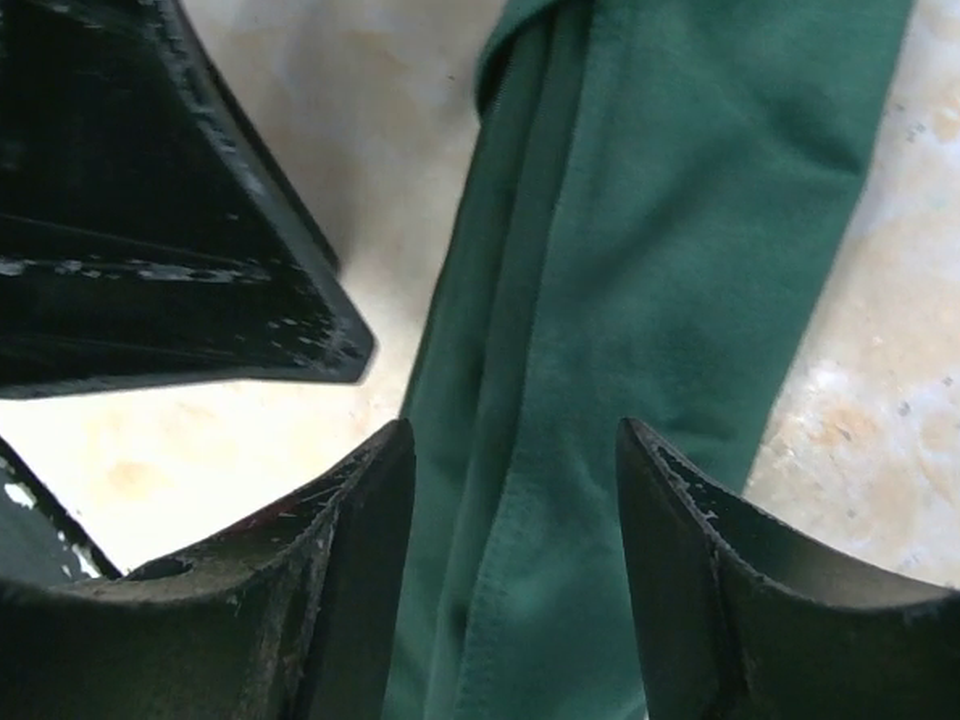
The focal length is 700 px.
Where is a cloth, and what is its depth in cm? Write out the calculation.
Position in the image: (686, 66)
Edges: (443, 273), (786, 369)
Apparent span = √((786 - 443)² + (369 - 273)²) = 356 px
Physical span ≈ 8.6 cm
Depth = focal length × physical span / apparent span = 700 × 8.6 / 356 = 16.9 cm
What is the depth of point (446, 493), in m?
0.174
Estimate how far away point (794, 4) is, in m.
0.153
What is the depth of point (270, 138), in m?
0.192
